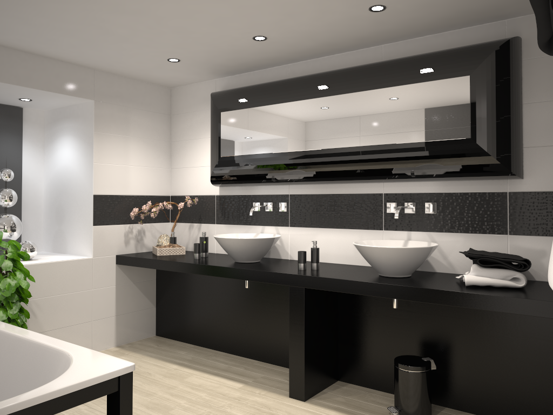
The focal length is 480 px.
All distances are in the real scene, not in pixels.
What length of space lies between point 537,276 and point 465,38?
5.39 feet

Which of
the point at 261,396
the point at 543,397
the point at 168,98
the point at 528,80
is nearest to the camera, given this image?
the point at 543,397

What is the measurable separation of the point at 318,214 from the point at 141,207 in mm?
1829

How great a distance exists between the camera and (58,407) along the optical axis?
5.61 ft

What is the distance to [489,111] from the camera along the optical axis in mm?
2947

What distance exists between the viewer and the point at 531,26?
9.96 feet

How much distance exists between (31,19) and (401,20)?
242 centimetres

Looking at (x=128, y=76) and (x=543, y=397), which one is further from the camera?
(x=128, y=76)

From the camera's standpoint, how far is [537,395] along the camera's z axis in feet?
9.24

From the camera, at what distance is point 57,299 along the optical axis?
13.0 feet

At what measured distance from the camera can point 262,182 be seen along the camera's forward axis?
4.11m

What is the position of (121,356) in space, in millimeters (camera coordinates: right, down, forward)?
(-1343, 1428, 4141)

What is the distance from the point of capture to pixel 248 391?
339 cm

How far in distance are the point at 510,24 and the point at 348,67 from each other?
112 cm

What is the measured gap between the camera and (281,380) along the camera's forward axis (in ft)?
11.8

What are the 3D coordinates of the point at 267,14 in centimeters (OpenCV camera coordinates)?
(-6, -112, 304)

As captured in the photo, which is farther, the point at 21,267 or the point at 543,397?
the point at 21,267

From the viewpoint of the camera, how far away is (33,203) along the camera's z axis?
15.3ft

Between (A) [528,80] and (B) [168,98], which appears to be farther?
(B) [168,98]

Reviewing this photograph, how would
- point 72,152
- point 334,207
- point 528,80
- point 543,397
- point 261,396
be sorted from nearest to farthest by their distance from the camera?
point 543,397
point 528,80
point 261,396
point 334,207
point 72,152

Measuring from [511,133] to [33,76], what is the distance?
3.55 m

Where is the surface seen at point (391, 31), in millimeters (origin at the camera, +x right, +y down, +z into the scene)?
(802, -1118, 3345)

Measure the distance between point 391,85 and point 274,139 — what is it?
104 cm
